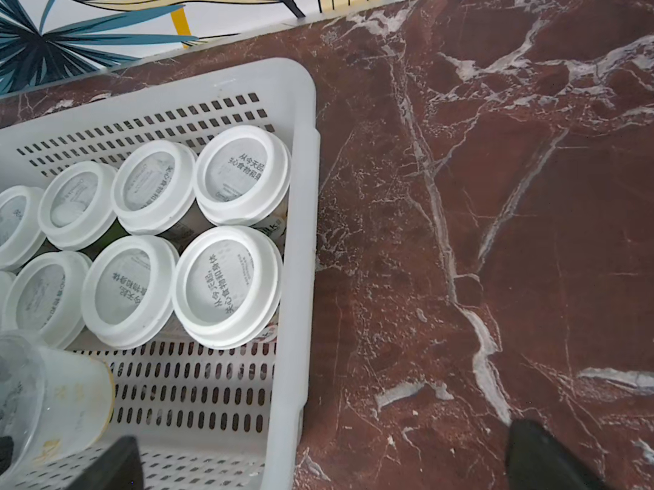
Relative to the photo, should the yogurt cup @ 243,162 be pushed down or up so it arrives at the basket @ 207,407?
Down.

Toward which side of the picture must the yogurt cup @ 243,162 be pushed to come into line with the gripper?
Right.

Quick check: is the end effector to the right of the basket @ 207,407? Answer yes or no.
Yes.

